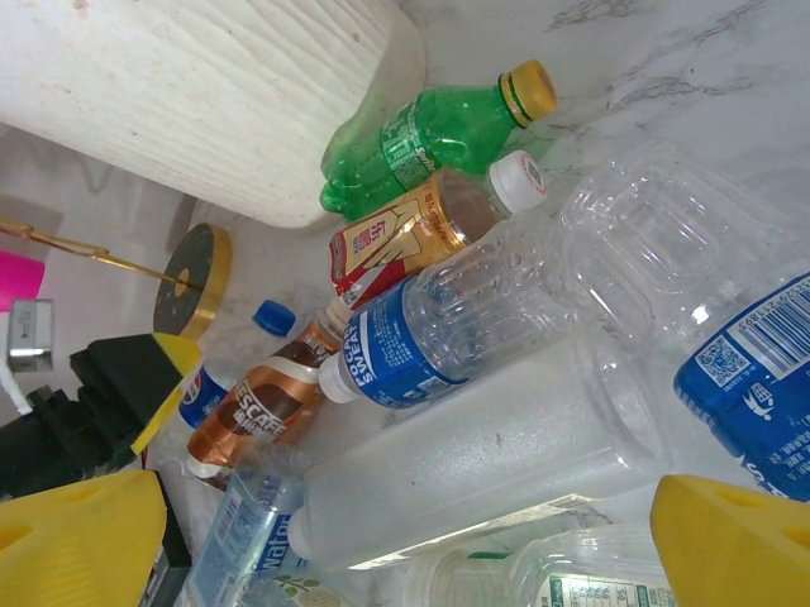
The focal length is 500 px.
### is the gripper more than 15 mm off target relative to the green-and-white label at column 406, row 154?
Yes.

### The yellow-capped green bottle is the target. Which way does the blue cap at column 274, row 316 have to move in the image to reach it, right or left?
Right.

### Compared to the blue cap at column 274, row 316, is the yellow-capped green bottle down or up on screen?
Up.

